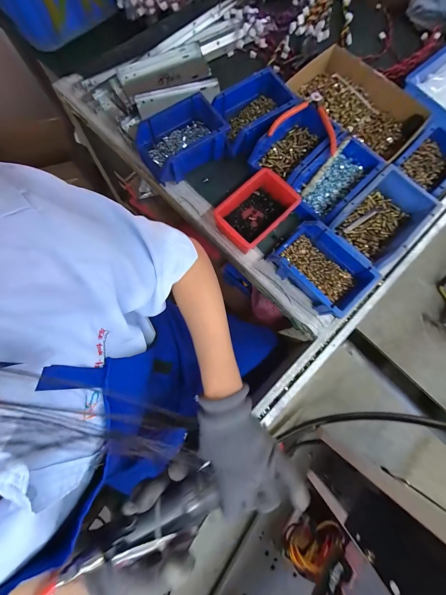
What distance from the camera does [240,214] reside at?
0.485m

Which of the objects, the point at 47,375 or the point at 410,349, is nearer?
the point at 47,375

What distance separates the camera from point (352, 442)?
16.94 inches

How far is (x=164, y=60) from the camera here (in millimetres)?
498

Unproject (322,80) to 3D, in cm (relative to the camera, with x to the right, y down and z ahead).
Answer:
(22.4, -49.1, 55.3)

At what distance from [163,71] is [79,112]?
7.78 inches

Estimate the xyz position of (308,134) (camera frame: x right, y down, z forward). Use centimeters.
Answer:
(17.8, -34.0, 51.0)

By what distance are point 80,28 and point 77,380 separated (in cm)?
90.5

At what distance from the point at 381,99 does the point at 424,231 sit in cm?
30.2

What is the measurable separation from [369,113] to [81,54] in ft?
2.504

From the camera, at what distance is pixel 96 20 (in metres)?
0.648

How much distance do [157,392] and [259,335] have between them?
27.5 cm

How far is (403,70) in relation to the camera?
56.8 cm

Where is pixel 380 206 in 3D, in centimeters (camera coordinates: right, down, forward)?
(31.4, -18.1, 48.8)

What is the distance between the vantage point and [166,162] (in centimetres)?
44.4

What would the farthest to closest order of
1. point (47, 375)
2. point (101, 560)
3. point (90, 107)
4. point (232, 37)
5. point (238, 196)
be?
point (232, 37), point (90, 107), point (238, 196), point (101, 560), point (47, 375)

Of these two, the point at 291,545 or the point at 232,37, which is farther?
the point at 232,37

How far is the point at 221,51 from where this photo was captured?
0.566 m

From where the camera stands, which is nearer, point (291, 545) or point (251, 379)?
point (291, 545)

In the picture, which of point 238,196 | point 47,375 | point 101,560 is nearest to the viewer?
point 47,375

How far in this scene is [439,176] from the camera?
19.05 inches

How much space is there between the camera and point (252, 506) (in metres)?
0.271

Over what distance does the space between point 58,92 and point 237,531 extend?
91.5cm
